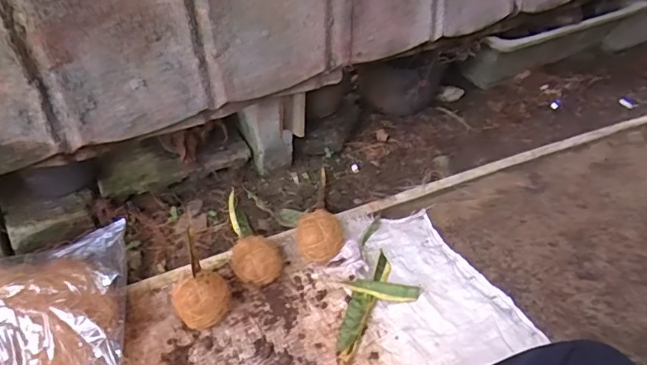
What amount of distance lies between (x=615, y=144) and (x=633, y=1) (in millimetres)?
336

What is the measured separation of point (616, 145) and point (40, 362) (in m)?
1.25

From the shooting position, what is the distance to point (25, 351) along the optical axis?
0.65 metres

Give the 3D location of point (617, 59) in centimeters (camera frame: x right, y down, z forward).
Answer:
(80.3, -33.6, 136.9)

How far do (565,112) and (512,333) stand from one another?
0.66m

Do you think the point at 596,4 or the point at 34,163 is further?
the point at 596,4

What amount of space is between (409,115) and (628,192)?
0.49m

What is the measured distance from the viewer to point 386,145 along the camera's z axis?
3.626 ft

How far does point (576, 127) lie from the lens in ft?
4.08

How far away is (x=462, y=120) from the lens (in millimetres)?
1172

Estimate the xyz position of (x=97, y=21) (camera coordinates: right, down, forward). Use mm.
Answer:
(-270, -192, 592)

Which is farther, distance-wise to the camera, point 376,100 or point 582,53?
point 582,53

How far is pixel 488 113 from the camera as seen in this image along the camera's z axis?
3.888 feet

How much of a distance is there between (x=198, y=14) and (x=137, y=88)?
127 mm

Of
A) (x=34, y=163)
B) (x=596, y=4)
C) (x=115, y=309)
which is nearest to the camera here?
(x=34, y=163)

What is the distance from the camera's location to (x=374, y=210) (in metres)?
0.96

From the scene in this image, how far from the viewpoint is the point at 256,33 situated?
2.313 feet

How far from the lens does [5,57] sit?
55.3 cm

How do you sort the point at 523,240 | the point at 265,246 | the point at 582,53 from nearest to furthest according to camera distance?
the point at 265,246 → the point at 523,240 → the point at 582,53

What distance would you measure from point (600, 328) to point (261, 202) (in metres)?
0.64

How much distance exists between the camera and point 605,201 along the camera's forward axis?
3.466ft

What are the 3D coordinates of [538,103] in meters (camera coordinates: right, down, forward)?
(0.529, -0.196, 1.234)
